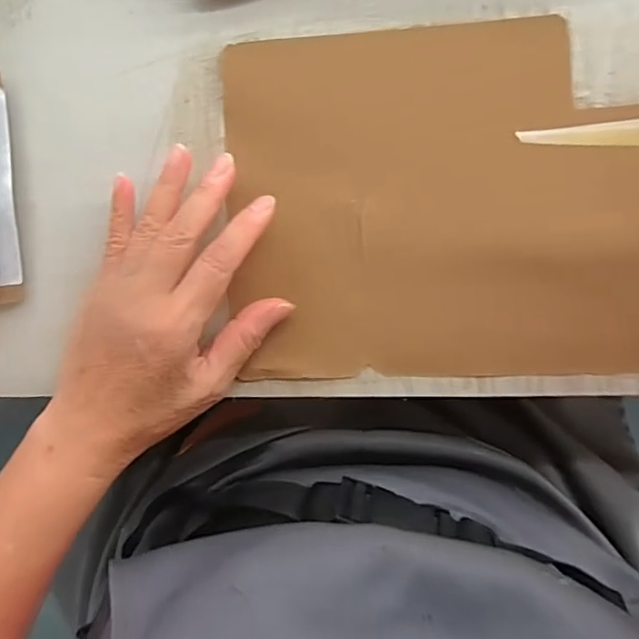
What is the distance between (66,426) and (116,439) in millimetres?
29

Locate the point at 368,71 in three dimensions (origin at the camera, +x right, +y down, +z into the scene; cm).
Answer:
(2.7, -14.4, 30.7)

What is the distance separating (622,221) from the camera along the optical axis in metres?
0.332

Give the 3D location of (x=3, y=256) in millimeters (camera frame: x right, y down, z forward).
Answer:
(-185, -35, 288)

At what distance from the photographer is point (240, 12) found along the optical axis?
0.295 metres

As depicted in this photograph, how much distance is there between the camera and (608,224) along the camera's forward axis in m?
0.333

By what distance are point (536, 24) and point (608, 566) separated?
0.299m

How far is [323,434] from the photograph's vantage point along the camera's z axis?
38.5cm

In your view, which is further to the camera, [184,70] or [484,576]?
[184,70]

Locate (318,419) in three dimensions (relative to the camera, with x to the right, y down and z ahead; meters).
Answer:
(-0.006, 0.062, 0.391)

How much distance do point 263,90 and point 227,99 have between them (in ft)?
0.070

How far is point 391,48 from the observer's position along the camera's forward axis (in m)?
0.305

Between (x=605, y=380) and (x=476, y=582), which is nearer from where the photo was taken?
(x=476, y=582)

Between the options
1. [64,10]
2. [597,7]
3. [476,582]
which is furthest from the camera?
[597,7]

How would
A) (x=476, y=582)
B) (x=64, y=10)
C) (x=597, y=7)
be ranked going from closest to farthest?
(x=476, y=582), (x=64, y=10), (x=597, y=7)

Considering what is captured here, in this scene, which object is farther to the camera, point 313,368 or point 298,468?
point 298,468

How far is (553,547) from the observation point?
0.350m

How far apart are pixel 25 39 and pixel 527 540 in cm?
39.9

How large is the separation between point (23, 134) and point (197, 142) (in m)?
0.106

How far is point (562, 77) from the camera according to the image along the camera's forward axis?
31.7cm

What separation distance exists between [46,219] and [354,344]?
7.66 inches

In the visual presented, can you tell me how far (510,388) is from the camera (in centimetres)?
33.7

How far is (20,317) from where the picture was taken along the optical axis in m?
0.304
